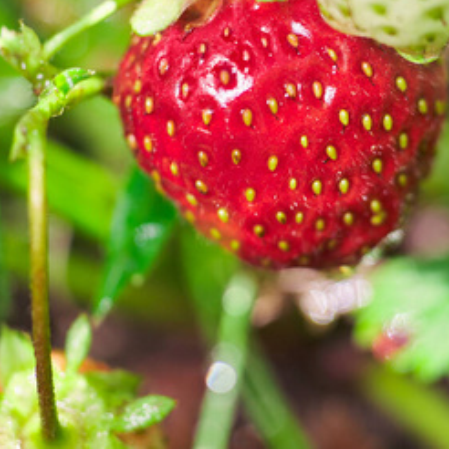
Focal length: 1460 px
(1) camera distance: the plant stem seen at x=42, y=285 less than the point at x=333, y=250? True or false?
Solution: true
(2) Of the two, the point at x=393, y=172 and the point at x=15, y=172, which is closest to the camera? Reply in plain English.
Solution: Comparing how far the point at x=393, y=172 and the point at x=15, y=172 are from the camera, the nearer is the point at x=393, y=172.
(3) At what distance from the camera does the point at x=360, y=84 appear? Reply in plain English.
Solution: The point at x=360, y=84 is at a depth of 13.5 centimeters.
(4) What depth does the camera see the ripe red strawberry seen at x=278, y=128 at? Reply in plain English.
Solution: The distance between the camera and the ripe red strawberry seen at x=278, y=128 comes out to 13.5 centimeters.
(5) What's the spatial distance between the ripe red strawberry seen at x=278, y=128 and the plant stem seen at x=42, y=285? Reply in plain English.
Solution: The segment joining the ripe red strawberry seen at x=278, y=128 and the plant stem seen at x=42, y=285 has a length of 2.6 centimeters.
